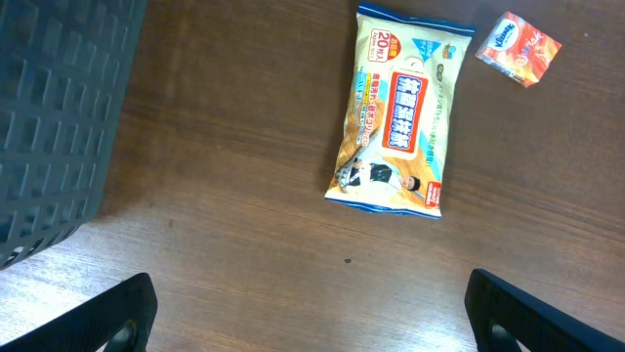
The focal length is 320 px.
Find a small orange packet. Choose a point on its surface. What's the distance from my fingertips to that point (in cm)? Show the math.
Where the fingertips would meet: at (310, 289), depth ≈ 9.5 cm
Small orange packet: at (518, 48), depth ≈ 35.8 cm
Forward = object depth - fingertip depth = 35.8 - 9.5 = 26.3 cm
Right of the fingertips ≈ 23.5 cm
Down from the fingertips ≈ -18.0 cm
Distance = sqrt(forward^2 + right^2 + down^2) = sqrt(26.3^2 + 23.5^2 + (-18.0)^2) = 39.6 cm
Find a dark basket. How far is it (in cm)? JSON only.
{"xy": [60, 116], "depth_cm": 25.8}
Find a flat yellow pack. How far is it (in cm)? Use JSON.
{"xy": [395, 127], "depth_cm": 34.9}
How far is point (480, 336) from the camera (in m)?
0.088
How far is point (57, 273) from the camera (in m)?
0.372
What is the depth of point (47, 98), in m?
0.239
